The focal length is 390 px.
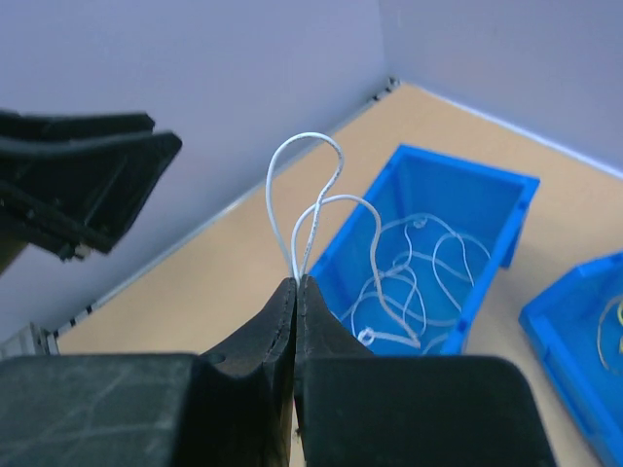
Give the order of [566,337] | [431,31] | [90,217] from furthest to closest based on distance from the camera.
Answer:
[431,31] > [566,337] > [90,217]

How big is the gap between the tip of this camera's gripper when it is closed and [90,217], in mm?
148

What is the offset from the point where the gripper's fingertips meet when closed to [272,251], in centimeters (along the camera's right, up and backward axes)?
(-5.2, -0.2, -38.5)

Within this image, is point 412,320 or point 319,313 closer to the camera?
point 319,313

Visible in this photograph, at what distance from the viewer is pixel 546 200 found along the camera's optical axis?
471mm

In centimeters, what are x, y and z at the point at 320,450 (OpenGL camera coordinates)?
(0.1, -1.6, -2.9)

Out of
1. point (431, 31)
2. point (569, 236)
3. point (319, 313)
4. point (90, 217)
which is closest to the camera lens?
point (319, 313)

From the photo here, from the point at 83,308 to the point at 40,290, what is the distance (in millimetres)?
77

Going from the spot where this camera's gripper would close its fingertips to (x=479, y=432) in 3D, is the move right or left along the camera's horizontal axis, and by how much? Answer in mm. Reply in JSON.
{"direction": "right", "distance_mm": 18}

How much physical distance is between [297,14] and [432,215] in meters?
0.343

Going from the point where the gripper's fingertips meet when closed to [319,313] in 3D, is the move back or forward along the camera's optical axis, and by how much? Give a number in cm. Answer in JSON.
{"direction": "back", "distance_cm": 4.6}

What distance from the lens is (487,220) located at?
0.430 metres

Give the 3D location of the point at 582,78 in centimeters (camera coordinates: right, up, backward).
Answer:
(31.1, 18.2, -43.8)

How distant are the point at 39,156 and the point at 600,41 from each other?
0.513 metres

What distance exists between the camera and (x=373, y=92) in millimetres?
712

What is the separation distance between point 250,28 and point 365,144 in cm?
23.5

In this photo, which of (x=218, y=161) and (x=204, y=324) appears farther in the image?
(x=218, y=161)

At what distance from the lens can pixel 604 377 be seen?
34.8 centimetres

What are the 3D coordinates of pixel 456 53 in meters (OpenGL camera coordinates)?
(0.212, 0.273, -0.567)

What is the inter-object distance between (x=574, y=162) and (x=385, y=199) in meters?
0.270

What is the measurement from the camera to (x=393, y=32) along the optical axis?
0.647 m

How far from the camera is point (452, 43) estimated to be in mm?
562

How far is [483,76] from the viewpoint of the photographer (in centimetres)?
55.5

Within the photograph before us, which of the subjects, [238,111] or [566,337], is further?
[238,111]

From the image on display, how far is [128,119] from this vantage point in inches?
10.64

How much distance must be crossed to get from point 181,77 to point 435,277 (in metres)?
0.413

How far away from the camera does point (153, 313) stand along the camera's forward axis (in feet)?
1.722
